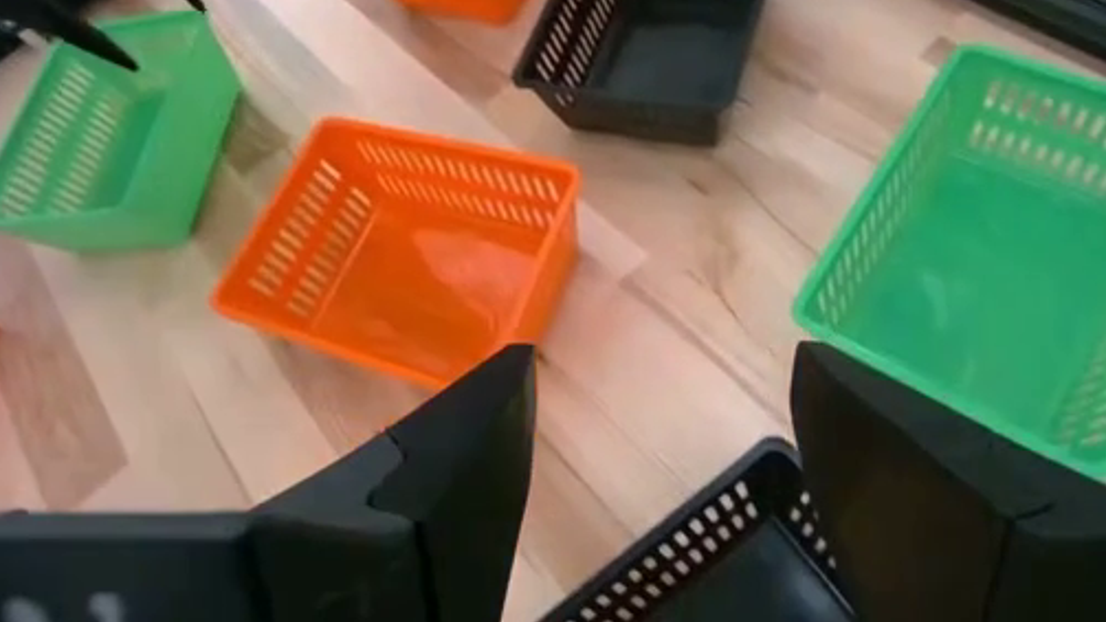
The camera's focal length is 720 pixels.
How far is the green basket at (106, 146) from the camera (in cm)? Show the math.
Actual span ≈ 13.0 cm
Edges: (26, 98), (214, 166)
Span in pixels = √((214 − 26)² + (166 − 98)²) = 200 px
Depth = focal length × actual span ÷ span in pixels = 720 × 13.0 ÷ 200 = 46.8 cm
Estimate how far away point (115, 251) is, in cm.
44.3
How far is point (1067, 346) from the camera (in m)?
0.29
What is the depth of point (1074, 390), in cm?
28.4
